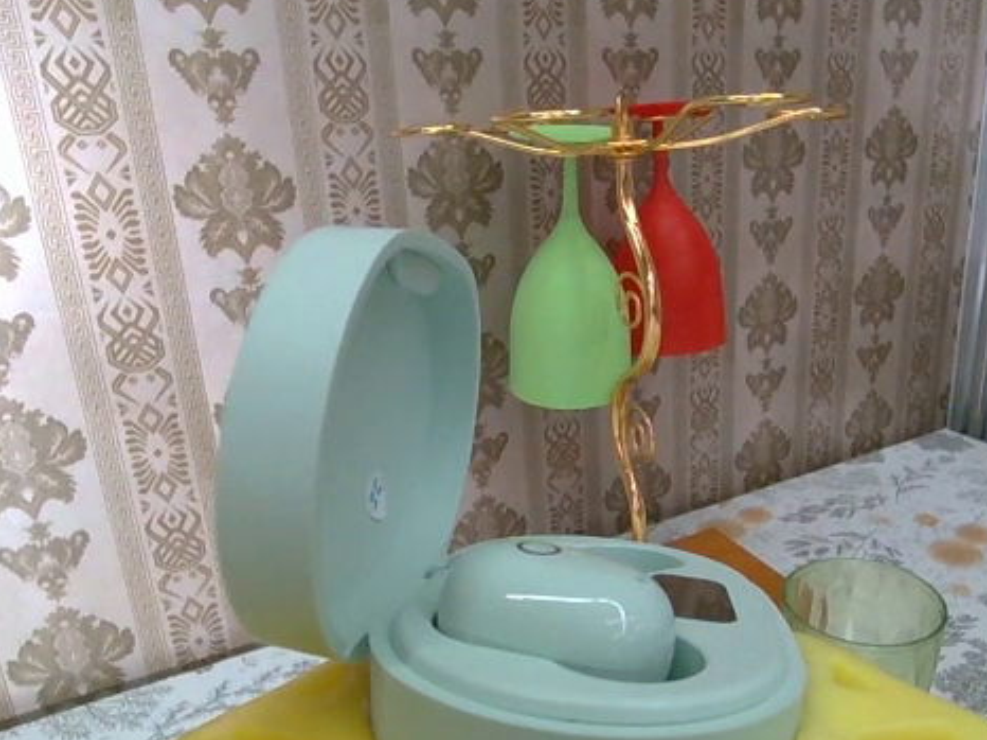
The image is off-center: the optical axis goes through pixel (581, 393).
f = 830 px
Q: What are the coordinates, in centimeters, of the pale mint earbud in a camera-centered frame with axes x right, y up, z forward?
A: (-0.2, -1.8, 6.7)
